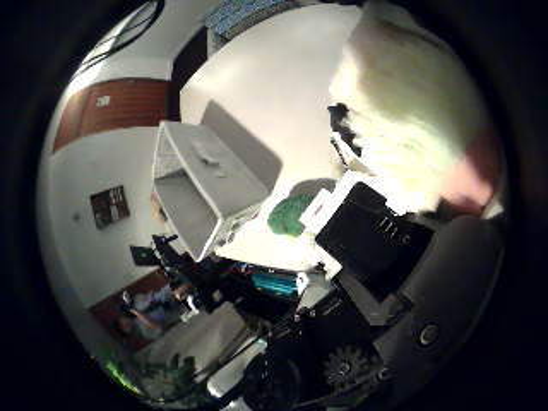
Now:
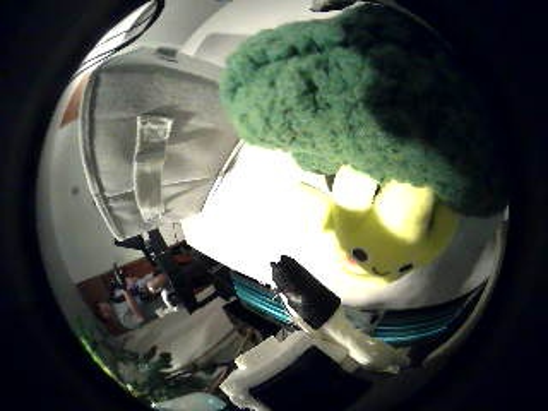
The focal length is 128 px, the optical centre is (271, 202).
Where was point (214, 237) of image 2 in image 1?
[244, 248]
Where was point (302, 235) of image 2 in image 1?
[289, 244]
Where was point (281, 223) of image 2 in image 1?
[280, 240]
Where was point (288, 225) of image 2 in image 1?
[283, 240]
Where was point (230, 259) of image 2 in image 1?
[254, 258]
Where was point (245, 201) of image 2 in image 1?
[263, 231]
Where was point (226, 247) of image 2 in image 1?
[252, 252]
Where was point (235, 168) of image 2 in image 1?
[257, 217]
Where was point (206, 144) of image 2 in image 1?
[249, 215]
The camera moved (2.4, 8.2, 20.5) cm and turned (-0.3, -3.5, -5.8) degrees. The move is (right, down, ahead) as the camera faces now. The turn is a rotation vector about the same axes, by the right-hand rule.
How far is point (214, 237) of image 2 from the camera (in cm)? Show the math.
In image 1: (244, 248)
Lens distortion: small
Without the rotation = (244, 248) rotated by (0.3, 3.5, 5.8) degrees = (248, 244)
Shift in x = 248 - 214 = 34 px
Pixels from centre = 248 - 271 = -23 px
Depth = (focal length · move right - pixels from centre · move ahead) / shift = (128 · 2.4 - (-23) · 20.5) / 34 = (307.2 - (-471.5)) / 34 = 778.7 / 34 = 22.9 cm
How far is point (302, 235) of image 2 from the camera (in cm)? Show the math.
In image 1: (289, 244)
Lens distortion: small
Without the rotation = (289, 244) rotated by (0.3, 3.5, 5.8) degrees = (293, 246)
Shift in y = 246 - 235 = 11 px
Pixels from centre = 246 - 202 = 44 px
Depth = (focal length · move down - pixels from centre · move ahead) / shift = (128 · 8.2 - 44 · 20.5) / 11 = (1049.6 - 902) / 11 = 147.6 / 11 = 13.4 cm
